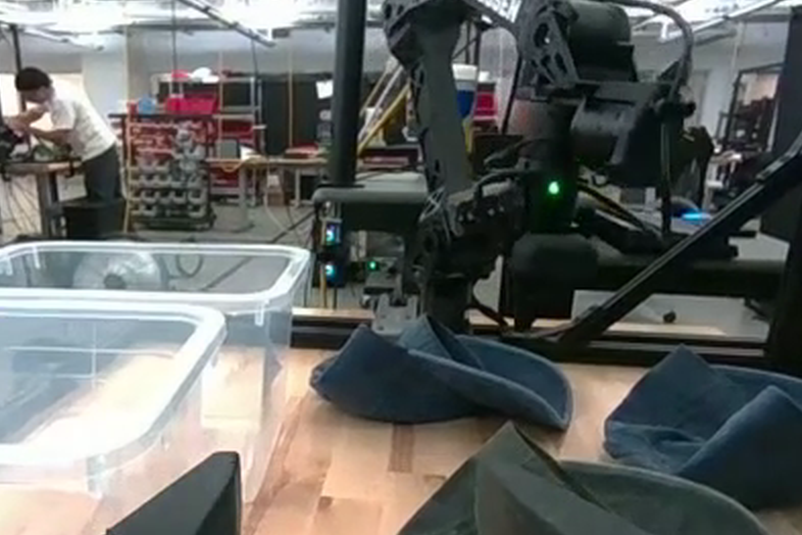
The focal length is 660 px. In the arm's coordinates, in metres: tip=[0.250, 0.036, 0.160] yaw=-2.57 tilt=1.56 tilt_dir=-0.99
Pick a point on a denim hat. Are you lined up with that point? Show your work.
Denim hat: pixel (747, 431)
Spot straight below the gripper: below the image
Offset right in the image ≈ 0.235 m
Offset up in the image ≈ 0.238 m
Image right, in the arm's axes = (cos(yaw), sin(yaw)) = (cos(-2.57), sin(-2.57)) = (-0.841, -0.541)
Image up, in the arm's axes = (-sin(yaw), cos(yaw)) = (0.541, -0.841)
Move = offset right × image right + offset up × image up = 0.235 × (-0.841, -0.541) + 0.238 × (0.541, -0.841) = (-0.069, -0.327) m
Goal = tip + move = (0.250, 0.036) + (-0.069, -0.327) = (0.181, -0.291) m
Length of the move = √((-0.069)² + (-0.327)²) = 0.334 m
Lined up (within 0.02 m)? 0.334 ≥ 0.02, so no
